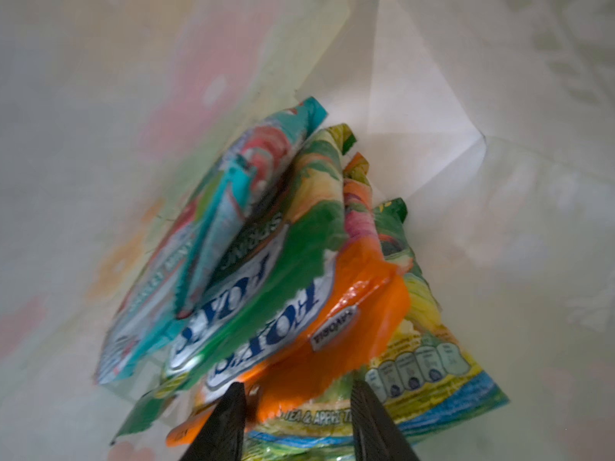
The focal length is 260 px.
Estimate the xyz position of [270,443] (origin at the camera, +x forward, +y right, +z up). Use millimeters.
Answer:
(123, -19, -101)

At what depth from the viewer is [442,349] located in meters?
0.099

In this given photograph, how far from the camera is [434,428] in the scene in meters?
0.091

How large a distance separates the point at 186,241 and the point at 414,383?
0.103 m

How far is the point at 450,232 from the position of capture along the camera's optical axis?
0.581 ft

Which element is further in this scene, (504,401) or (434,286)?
(434,286)

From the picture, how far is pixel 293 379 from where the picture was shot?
89 mm

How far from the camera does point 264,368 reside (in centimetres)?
10.4

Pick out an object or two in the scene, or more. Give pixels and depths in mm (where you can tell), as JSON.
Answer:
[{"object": "yellow-green packet", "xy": [439, 360], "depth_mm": 97}, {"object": "paper bag", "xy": [539, 200]}, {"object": "teal packet", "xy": [164, 304], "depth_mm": 99}, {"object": "green packet", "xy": [260, 260], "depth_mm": 110}, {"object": "orange packet", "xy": [339, 319], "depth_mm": 89}]

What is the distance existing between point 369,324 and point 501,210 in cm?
13.3

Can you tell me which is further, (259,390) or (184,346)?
(184,346)

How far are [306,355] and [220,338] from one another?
0.122 feet

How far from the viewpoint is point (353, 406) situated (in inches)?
3.24

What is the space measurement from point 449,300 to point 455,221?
0.160ft

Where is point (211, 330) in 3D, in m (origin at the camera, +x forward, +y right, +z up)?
(0.109, -0.042, -0.041)

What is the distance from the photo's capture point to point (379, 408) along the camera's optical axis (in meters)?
0.075

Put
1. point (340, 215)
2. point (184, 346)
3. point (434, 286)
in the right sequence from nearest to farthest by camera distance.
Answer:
point (340, 215) → point (184, 346) → point (434, 286)

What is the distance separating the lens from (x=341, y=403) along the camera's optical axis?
0.116 metres
